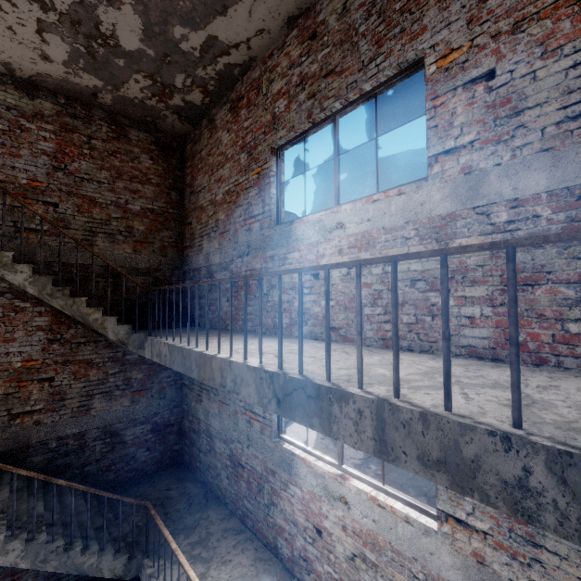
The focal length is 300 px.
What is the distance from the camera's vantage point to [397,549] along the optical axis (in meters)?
3.20

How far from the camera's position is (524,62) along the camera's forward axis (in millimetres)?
2476

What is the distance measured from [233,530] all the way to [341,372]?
16.2ft

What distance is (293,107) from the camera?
15.2 feet

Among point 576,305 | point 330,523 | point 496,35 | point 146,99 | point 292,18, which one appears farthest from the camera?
point 146,99

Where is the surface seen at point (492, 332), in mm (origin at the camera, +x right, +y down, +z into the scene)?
(1764, 365, 2600)

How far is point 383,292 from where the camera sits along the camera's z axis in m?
3.40

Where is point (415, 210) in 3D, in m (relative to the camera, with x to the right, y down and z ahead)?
(1.32, -0.84, 3.14)

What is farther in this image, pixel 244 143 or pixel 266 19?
pixel 244 143

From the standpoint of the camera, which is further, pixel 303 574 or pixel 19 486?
pixel 19 486

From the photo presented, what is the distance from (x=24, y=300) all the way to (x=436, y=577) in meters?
7.53

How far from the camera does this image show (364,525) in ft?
11.5

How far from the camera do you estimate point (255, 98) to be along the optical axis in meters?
5.42

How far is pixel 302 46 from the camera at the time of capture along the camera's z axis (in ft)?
14.8

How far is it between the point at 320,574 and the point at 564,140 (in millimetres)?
5538

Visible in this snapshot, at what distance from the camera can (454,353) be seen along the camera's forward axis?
283 centimetres

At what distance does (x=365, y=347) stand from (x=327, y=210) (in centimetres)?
189

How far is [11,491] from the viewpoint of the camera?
15.4 feet

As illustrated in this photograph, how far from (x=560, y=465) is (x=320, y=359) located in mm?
1869

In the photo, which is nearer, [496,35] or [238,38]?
[496,35]

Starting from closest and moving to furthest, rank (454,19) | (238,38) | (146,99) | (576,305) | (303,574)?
(576,305), (454,19), (303,574), (238,38), (146,99)

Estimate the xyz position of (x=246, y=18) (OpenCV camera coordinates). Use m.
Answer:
(-0.67, -4.18, 4.55)

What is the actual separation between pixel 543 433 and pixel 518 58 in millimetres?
2983
